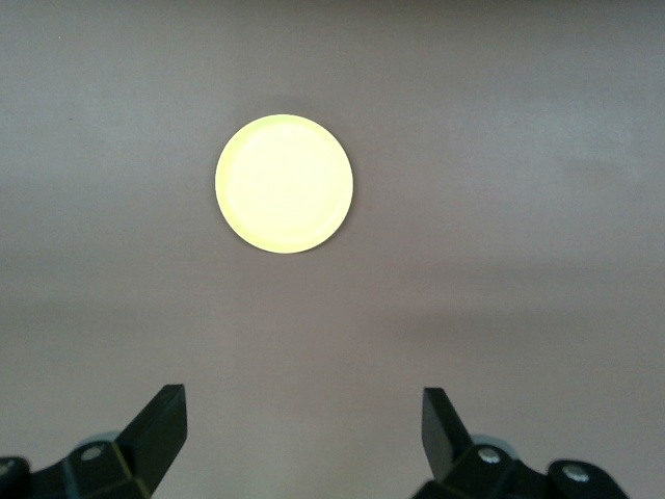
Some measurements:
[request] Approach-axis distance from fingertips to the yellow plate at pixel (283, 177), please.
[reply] To be level with the yellow plate at pixel (283, 177), the gripper must still advance 0.407 m.
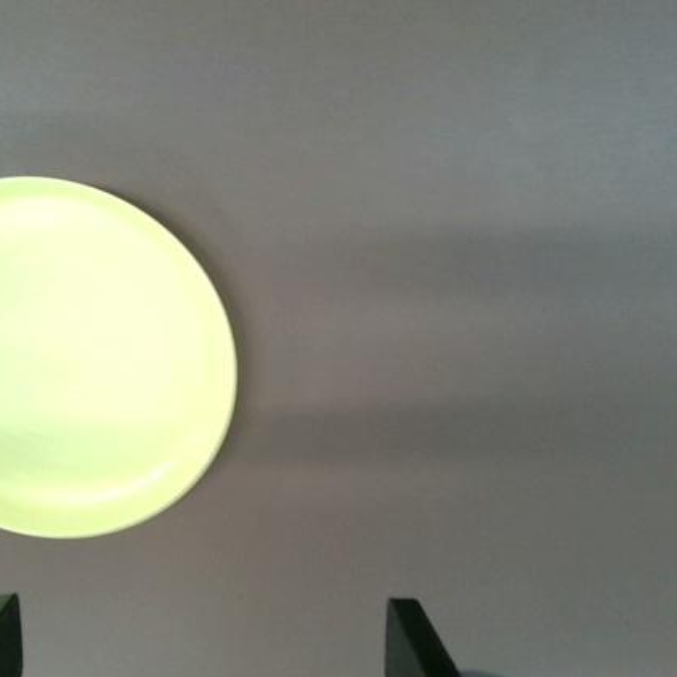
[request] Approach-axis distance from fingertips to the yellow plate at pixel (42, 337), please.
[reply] To be level with the yellow plate at pixel (42, 337), the gripper must still advance 0.158 m.
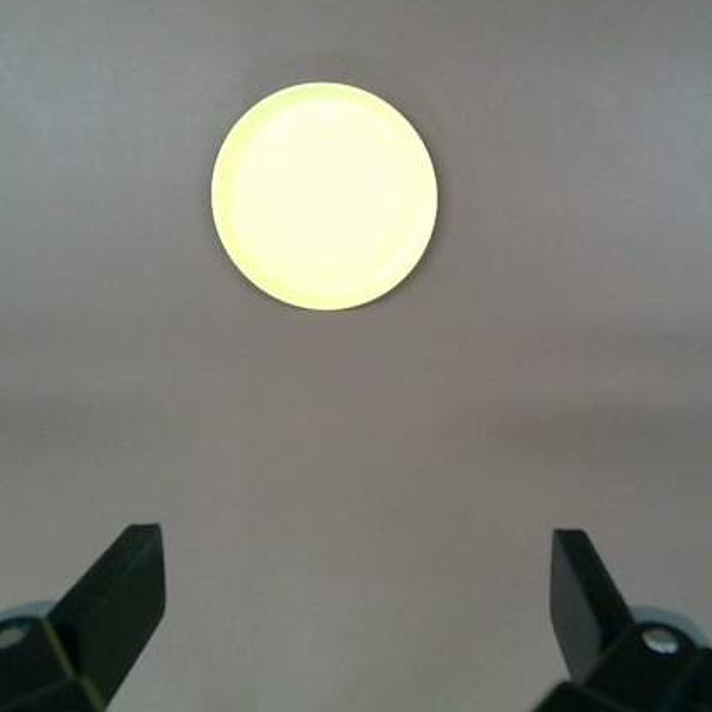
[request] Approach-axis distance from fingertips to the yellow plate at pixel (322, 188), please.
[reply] To be level with the yellow plate at pixel (322, 188), the gripper must still advance 0.407 m.
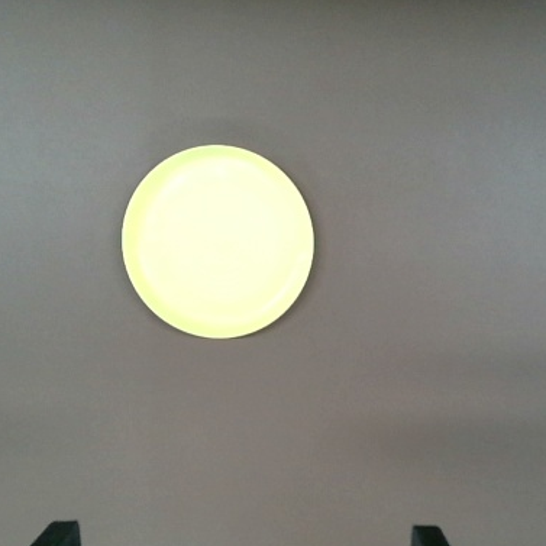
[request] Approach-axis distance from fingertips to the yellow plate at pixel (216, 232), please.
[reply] To be level with the yellow plate at pixel (216, 232), the gripper must still advance 0.407 m.
